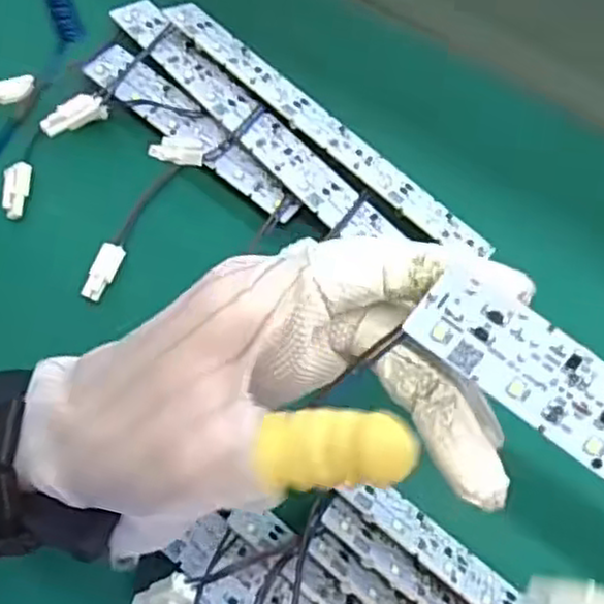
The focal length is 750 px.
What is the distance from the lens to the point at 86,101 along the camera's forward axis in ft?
1.10

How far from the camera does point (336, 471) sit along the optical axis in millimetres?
193

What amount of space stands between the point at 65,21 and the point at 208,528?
0.20 metres

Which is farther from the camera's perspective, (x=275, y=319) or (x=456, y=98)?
(x=456, y=98)

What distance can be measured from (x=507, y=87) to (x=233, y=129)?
134 mm

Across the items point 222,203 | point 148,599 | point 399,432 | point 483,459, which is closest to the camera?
point 399,432

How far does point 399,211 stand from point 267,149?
0.216 ft

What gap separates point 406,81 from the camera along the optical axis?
35.9cm

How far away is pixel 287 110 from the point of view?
1.135 feet

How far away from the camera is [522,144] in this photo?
0.36 meters

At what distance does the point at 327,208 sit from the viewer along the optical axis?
327 mm

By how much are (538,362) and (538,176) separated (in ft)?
0.61

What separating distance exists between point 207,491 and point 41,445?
5.6 cm

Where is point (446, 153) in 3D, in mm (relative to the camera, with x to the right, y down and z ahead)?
(69, -72, 360)

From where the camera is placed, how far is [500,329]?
0.645 ft

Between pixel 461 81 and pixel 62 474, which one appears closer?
pixel 62 474

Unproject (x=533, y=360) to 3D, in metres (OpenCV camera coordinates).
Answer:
(0.059, 0.015, 0.197)

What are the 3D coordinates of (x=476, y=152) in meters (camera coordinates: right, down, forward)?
(0.084, -0.073, 0.361)

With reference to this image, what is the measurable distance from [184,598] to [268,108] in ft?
0.69

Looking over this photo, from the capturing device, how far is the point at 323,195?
13.01 inches

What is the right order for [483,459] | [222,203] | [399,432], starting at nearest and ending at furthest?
[399,432] → [483,459] → [222,203]

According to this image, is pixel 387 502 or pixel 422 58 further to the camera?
pixel 422 58

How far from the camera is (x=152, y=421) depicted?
0.660ft
